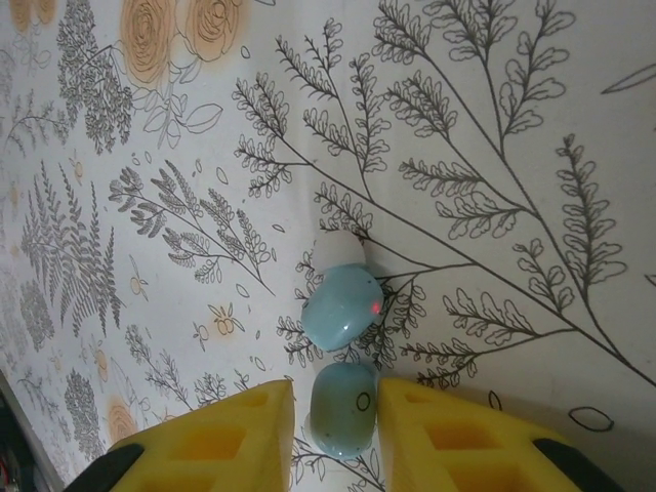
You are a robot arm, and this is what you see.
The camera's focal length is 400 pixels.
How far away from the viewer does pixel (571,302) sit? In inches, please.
Somewhere near 2.7 inches.
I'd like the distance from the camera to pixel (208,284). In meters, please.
0.139 meters or so.
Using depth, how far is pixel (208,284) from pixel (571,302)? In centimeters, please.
roughly 11.0 centimeters
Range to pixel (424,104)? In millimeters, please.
I'd estimate 82 millimeters.
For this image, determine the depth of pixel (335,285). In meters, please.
Looks like 0.087 meters.
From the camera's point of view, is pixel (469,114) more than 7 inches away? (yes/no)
no
